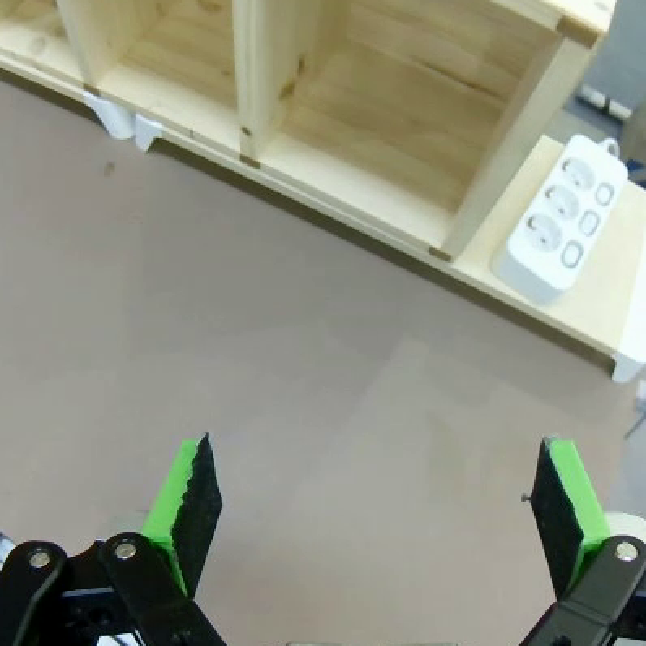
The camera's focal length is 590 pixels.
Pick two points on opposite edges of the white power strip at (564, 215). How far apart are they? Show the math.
True size ≈ 7.0 cm
Endpoints: (535, 196), (598, 237)
Apparent size = sqrt((598 - 535)^2 + (237 - 196)^2) = 75 px
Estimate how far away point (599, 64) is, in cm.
199.0
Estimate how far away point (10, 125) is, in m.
0.572
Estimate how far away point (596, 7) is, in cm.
26.0
